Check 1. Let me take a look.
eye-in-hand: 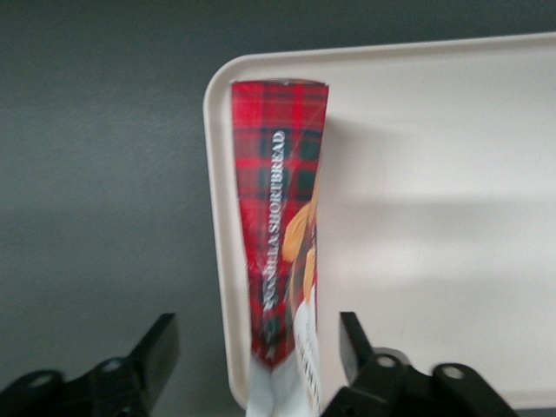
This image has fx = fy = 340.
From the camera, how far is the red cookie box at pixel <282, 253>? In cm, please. 14.5
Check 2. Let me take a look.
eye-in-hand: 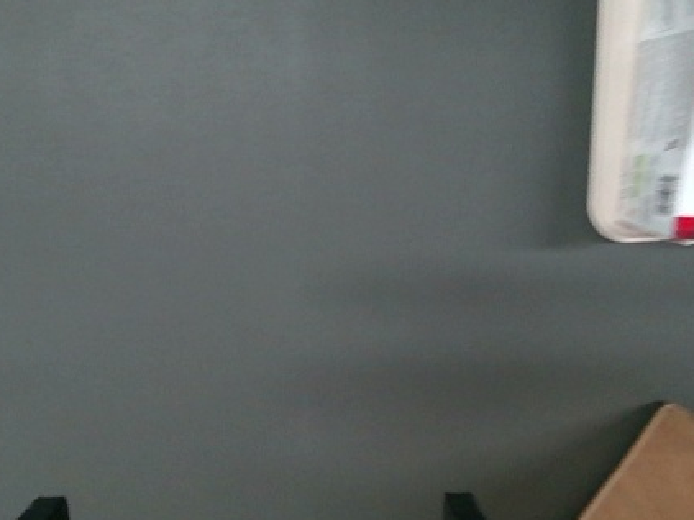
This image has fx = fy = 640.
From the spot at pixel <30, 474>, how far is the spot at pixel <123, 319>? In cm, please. 19.7
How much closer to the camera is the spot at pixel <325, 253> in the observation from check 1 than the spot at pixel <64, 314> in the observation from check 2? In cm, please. 31.3
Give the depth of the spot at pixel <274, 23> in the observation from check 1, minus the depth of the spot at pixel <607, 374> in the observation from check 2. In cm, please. -35.0
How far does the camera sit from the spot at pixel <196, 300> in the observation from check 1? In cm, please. 25.8
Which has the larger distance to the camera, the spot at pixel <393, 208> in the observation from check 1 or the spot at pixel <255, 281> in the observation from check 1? spot at pixel <393, 208> in the observation from check 1
